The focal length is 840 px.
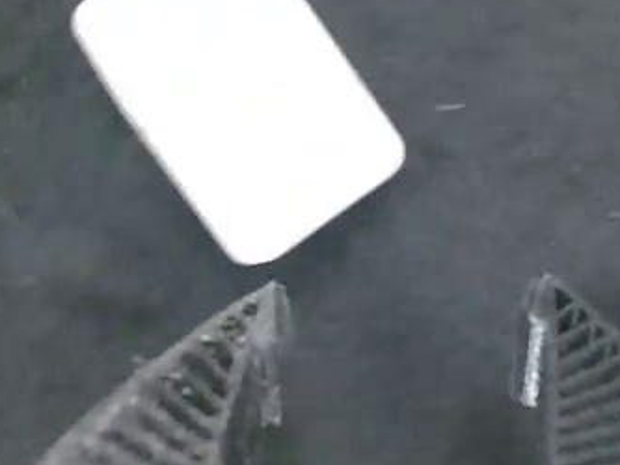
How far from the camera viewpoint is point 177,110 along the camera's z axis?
0.13 m

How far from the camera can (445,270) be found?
14.7 cm

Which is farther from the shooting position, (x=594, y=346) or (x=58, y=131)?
(x=58, y=131)

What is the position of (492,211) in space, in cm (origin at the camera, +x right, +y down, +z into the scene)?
(3.2, -0.4, 14.5)

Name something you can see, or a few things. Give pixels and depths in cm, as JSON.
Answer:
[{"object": "white outlet block", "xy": [237, 105], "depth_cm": 13.1}]

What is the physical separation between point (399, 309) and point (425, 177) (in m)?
0.02

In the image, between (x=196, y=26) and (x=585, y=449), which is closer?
(x=585, y=449)

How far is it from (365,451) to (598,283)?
0.166 feet

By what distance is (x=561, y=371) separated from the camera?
107mm

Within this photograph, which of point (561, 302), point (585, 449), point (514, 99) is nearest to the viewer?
point (585, 449)

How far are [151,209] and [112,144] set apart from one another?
0.01 metres

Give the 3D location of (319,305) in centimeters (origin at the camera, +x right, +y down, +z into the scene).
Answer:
(0.2, 1.3, 14.8)

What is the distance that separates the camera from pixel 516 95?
5.63 inches

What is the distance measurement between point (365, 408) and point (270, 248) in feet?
0.12

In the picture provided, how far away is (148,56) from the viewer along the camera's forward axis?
131 millimetres

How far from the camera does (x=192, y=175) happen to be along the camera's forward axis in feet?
0.44

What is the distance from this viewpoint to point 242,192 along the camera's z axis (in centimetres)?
13.3

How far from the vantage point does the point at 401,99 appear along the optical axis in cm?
14.4
